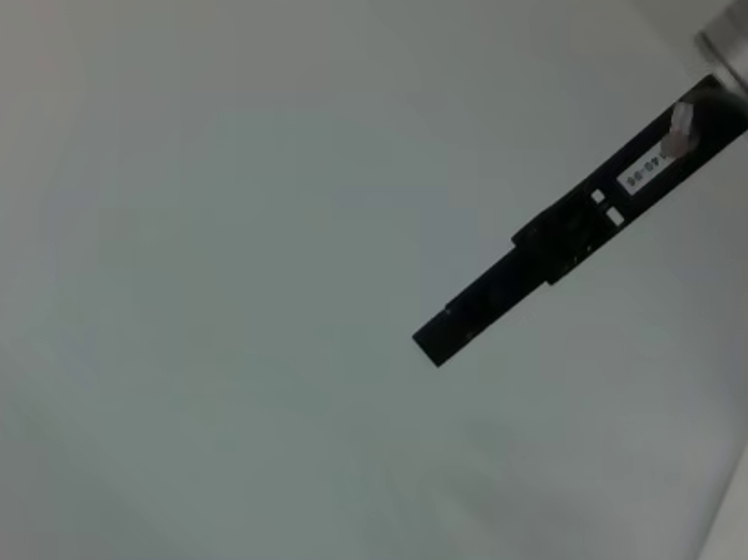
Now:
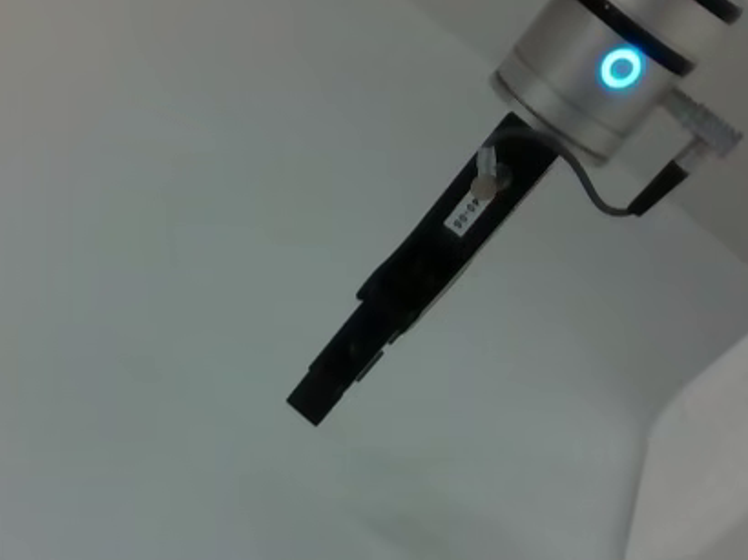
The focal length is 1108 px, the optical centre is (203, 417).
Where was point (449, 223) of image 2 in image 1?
[622, 179]
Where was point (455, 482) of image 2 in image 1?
[543, 458]
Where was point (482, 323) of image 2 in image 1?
[597, 308]
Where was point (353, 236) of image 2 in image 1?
[484, 197]
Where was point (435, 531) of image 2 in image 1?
[515, 502]
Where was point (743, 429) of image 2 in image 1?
out of view
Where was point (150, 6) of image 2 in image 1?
out of view
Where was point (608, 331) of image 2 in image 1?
[721, 340]
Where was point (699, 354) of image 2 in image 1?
out of view
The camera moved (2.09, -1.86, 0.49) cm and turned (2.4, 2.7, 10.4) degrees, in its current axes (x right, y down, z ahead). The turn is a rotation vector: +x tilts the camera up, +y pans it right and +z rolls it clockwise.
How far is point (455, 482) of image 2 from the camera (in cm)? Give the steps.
Same point in image 1: (543, 458)
Lens distortion: small
Corrected for the turn = (543, 458) rotated by (-2.4, -2.7, -10.4) degrees = (493, 447)
Shift in x = 493 − 455 = 38 px
Pixels from centre = 493 − 203 = 290 px
Depth = (focal length × move right − pixels from centre × move ahead) ÷ shift = (1108 × 2.09 − 290 × 0.49) ÷ 38 = (2315.72 − 142.1) ÷ 38 = 2173.62 ÷ 38 = 57.2 cm
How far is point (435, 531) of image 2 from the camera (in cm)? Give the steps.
Same point in image 1: (515, 502)
Lens distortion: small
Corrected for the turn = (515, 502) rotated by (-2.4, -2.7, -10.4) degrees = (475, 495)
Shift in x = 475 − 435 = 40 px
Pixels from centre = 475 − 203 = 272 px
Depth = (focal length × move right − pixels from centre × move ahead) ÷ shift = (1108 × 2.09 − 272 × 0.49) ÷ 40 = (2315.72 − 133.28) ÷ 40 = 2182.44 ÷ 40 = 54.6 cm
